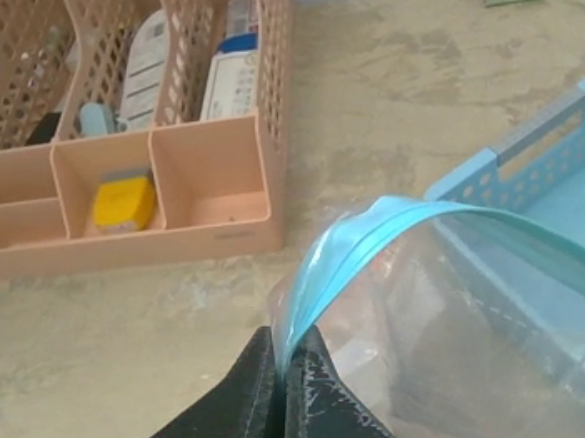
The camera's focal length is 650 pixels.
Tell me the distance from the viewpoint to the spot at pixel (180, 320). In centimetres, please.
About 49.2 centimetres
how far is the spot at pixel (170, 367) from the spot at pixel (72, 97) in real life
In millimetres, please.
About 238 millimetres
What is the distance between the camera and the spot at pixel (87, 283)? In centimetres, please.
About 53.4 centimetres
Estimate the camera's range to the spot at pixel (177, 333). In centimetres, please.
About 48.7 centimetres
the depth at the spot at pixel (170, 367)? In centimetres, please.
About 47.2 centimetres
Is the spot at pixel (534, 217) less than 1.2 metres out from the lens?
Yes
